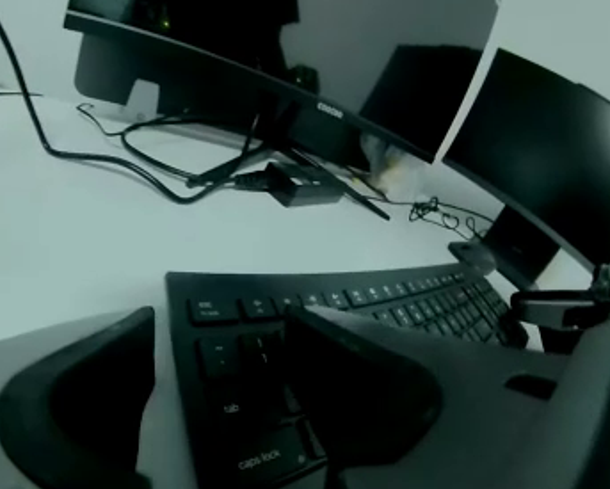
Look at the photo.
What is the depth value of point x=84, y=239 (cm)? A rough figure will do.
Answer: 12 cm
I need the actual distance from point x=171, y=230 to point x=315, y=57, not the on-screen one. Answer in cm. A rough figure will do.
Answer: 25 cm
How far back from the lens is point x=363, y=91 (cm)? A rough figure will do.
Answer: 33 cm
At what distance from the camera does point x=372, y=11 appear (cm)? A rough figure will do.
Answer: 26 cm
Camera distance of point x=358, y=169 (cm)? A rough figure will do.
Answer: 58 cm
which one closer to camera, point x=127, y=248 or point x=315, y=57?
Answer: Point x=127, y=248
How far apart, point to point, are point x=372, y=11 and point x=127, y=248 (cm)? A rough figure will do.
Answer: 36 cm
